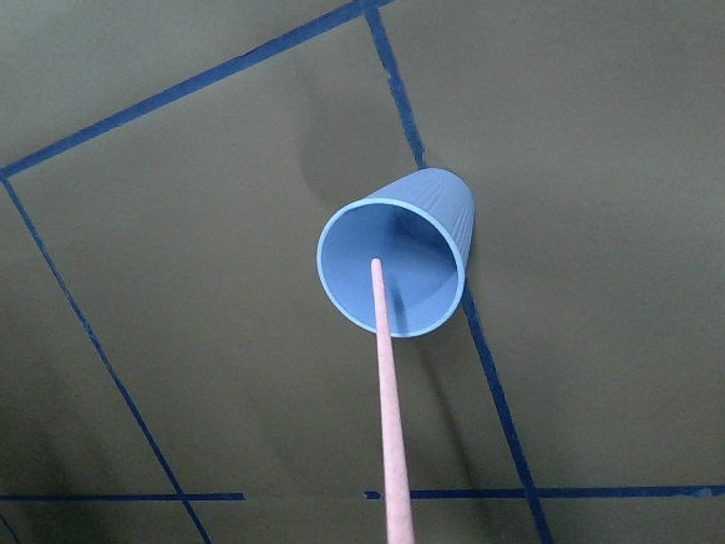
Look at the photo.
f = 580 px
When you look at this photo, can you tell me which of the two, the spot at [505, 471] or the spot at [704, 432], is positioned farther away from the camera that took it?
the spot at [505, 471]
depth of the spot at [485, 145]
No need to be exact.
Looks like 37 centimeters.
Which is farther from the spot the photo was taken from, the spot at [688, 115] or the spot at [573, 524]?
The spot at [573, 524] lies farther out.
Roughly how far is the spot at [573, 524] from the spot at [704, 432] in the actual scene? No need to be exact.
The distance is about 14 centimeters.
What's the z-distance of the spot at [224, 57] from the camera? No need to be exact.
Around 41 centimeters.
